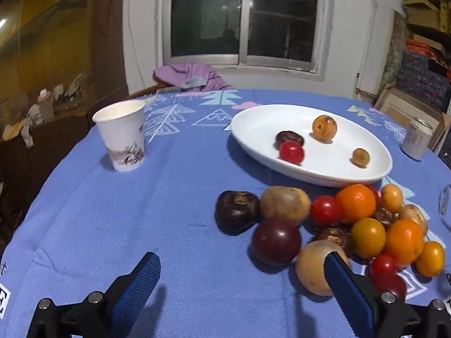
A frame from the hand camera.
If motion from the dark brown fruit at <236, 209>'s position to the paper cup at <120, 122>'s position continued one more equal step, would it end up to the left or right of the paper cup at <120, 122>?
left
Turn this picture upside down. Is the red tomato at <325, 209> then on the left or right of the dark brown fruit at <236, 209>?
left
Viewed in portrait after a clockwise quarter-turn, does the white plate at <327, 166> lie toward the bottom or top?
bottom
If you scanned the image starting at its left edge, which would you reach last, the paper cup at <120, 122> or the red tomato at <325, 209>?
the red tomato
If an editor dragged the two together until they overlapped, respecting occlusion by depth, which of the paper cup at <120, 122> or the tan round fruit at <311, 259> would get covered?
the paper cup
